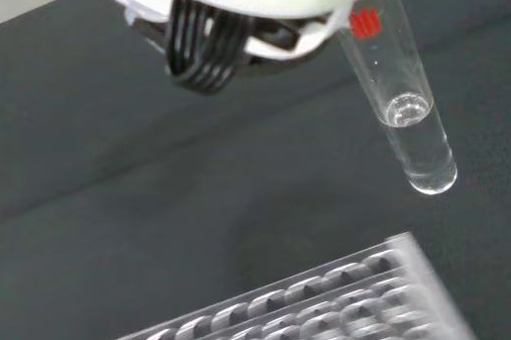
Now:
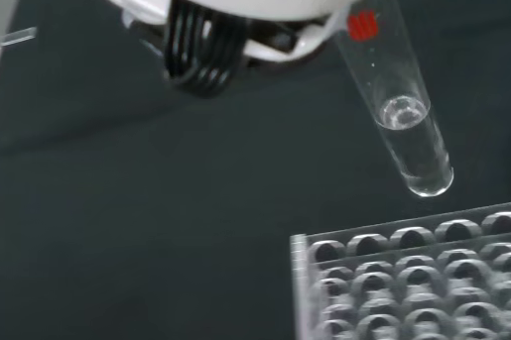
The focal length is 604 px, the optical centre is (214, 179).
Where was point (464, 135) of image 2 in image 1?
[196, 238]
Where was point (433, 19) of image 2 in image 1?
[171, 131]
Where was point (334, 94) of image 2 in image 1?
[90, 211]
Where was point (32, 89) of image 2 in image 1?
out of view
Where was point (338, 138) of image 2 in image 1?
[93, 254]
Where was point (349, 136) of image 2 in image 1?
[103, 251]
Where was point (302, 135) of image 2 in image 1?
[61, 255]
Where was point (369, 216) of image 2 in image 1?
[118, 329]
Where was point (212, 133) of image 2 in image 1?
out of view
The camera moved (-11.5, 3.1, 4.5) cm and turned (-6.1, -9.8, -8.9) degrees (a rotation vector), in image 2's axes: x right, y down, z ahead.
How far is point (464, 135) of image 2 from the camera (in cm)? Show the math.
Match in image 1: (196, 238)
Lens distortion: small
Without the rotation = (196, 238) rotated by (6.1, 9.8, 8.9) degrees = (295, 178)
Parallax in x = 295 − 464 = -169 px
Pixels from centre = 295 − 214 = 81 px
Depth = (focal length × move right − pixels from centre × move ahead) / parallax = (604 × (-11.5) − 81 × 4.5) / (-169) = (-6946 − 364.5) / (-169) = -7310.5 / (-169) = 43.3 cm
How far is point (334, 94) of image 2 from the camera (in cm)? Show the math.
Match in image 1: (90, 211)
Lens distortion: small
Without the rotation = (90, 211) rotated by (6.1, 9.8, 8.9) degrees = (196, 135)
Parallax in x = 196 − 334 = -138 px
Pixels from centre = 196 − 214 = -18 px
Depth = (focal length × move right − pixels from centre × move ahead) / parallax = (604 × (-11.5) − (-18) × 4.5) / (-138) = (-6946 − (-81)) / (-138) = -6865 / (-138) = 49.7 cm
